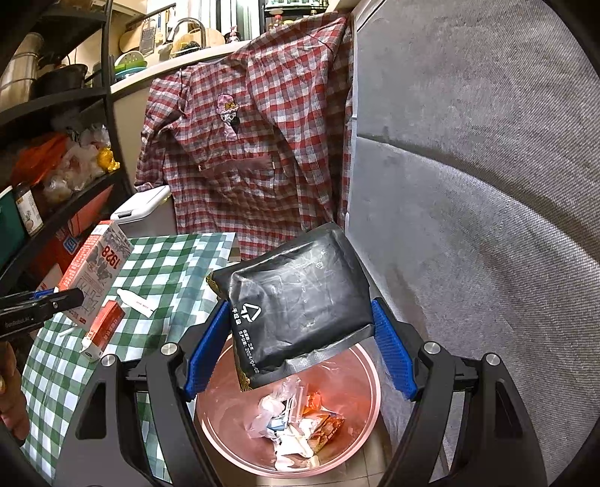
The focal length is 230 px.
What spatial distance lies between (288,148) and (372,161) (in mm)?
250

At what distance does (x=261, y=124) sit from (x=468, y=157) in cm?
54.7

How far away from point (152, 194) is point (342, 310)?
33.19 inches

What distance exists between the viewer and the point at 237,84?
1.682 ft

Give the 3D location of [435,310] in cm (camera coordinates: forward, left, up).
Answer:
(16.8, -11.7, -5.6)

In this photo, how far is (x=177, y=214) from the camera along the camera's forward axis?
2.622 feet

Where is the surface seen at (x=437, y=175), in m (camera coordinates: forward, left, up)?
(0.156, -0.112, 0.057)

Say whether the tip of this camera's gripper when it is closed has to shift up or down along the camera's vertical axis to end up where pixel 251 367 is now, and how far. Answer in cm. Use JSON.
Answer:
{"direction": "down", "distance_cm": 2.2}

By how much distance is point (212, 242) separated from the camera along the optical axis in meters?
0.488

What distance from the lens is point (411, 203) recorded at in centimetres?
20.7

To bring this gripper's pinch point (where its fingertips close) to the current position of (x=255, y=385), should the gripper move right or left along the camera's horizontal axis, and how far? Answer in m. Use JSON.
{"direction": "left", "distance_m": 0.022}

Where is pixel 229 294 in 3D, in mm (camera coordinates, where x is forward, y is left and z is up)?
(116, 37, -26)

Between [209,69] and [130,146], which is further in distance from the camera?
[130,146]

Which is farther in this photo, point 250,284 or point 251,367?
point 250,284

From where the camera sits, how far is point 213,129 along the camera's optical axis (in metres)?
0.637

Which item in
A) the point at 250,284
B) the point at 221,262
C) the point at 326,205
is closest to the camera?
the point at 250,284

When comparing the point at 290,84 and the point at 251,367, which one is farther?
the point at 290,84

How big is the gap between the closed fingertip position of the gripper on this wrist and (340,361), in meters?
0.267

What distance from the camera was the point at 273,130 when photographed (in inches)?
19.74

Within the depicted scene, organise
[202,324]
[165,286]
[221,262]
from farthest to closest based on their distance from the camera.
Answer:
[221,262] > [165,286] > [202,324]

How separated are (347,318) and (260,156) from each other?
0.579 metres

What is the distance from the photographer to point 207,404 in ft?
0.802

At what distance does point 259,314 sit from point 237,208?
746 mm

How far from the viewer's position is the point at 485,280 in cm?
10.9

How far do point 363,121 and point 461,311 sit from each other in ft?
0.966

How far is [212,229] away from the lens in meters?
0.884

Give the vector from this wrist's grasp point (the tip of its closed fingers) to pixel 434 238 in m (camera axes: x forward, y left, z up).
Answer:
(0.042, -0.113, 0.043)
